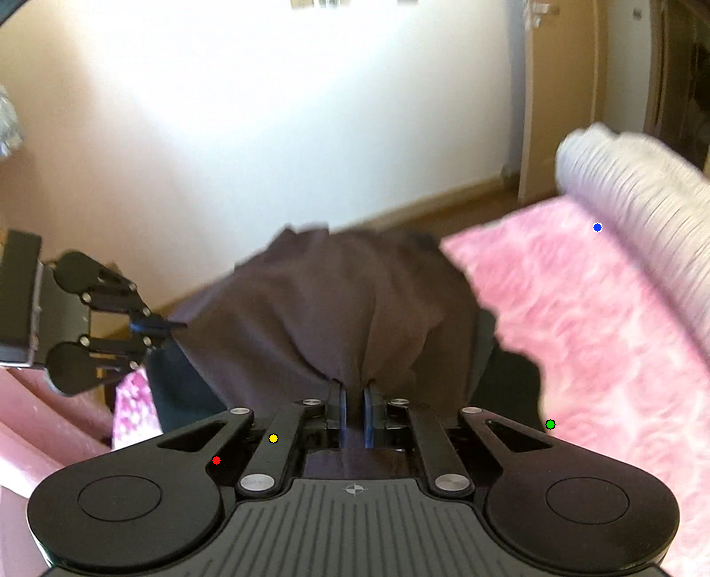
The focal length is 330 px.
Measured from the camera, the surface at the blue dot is 39 cm away.
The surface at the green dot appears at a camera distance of 26 cm.
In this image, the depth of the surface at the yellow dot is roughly 7 cm.
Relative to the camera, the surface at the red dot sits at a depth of 6 cm.
